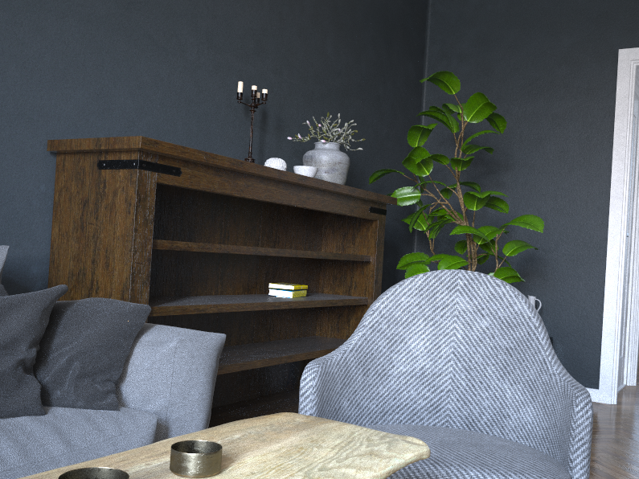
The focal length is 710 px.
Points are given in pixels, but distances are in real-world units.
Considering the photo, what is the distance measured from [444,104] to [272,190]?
1.75 metres

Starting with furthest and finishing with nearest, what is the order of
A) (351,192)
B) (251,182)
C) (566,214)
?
(566,214)
(351,192)
(251,182)

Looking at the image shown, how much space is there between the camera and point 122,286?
2346mm

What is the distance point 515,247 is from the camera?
390cm

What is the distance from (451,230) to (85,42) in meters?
3.15

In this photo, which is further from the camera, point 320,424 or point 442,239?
point 442,239

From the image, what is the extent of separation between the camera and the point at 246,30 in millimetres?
3474

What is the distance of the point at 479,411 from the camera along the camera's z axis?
1795 mm

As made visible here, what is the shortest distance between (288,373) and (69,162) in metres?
1.80

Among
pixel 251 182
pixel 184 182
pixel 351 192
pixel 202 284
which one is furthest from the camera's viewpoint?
pixel 351 192

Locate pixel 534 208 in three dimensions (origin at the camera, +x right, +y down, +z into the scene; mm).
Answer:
(1464, -211, 4841)

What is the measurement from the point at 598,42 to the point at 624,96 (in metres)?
0.42

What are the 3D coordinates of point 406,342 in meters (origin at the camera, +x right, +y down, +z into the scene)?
(0.23, 0.27, 1.85)

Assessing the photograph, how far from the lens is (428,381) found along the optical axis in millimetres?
1841

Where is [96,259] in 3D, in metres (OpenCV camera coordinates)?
(-0.75, 0.07, 2.41)

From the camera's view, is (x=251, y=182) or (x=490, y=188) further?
(x=490, y=188)

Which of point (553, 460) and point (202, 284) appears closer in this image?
point (553, 460)

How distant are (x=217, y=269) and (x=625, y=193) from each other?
2.76 m

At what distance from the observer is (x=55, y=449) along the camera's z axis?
1.53 meters

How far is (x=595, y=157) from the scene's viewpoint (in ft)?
15.3

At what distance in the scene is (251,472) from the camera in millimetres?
892

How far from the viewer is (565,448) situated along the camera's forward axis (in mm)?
1517

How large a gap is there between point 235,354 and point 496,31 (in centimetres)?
319
